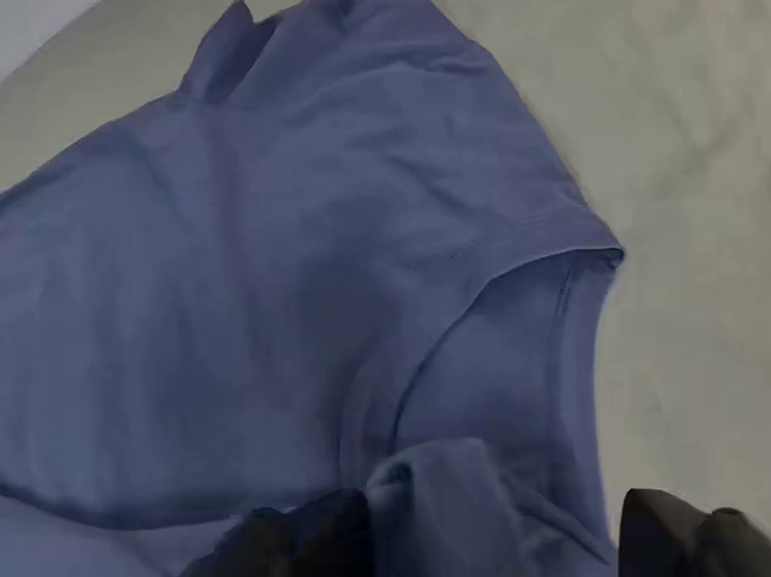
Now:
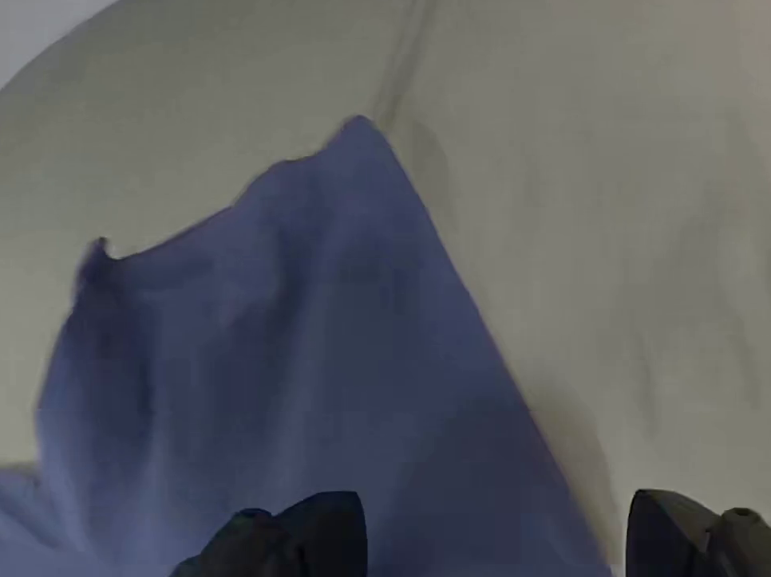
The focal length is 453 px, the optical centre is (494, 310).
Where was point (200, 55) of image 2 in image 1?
out of view
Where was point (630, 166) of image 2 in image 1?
out of view
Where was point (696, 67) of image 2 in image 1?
out of view
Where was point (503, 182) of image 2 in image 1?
[468, 6]
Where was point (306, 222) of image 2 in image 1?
[356, 21]
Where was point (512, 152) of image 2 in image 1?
out of view
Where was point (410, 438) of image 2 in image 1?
[419, 80]
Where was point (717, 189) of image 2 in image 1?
[596, 2]
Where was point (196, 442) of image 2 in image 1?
[286, 112]
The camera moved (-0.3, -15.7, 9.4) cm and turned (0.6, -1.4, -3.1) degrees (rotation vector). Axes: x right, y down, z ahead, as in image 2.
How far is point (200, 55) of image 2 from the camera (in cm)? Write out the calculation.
Match in image 1: out of view, so can't triangulate
Depth ≈ 25.9 cm
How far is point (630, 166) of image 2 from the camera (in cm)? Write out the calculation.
Match in image 1: out of view, so can't triangulate
Depth ≈ 17.6 cm
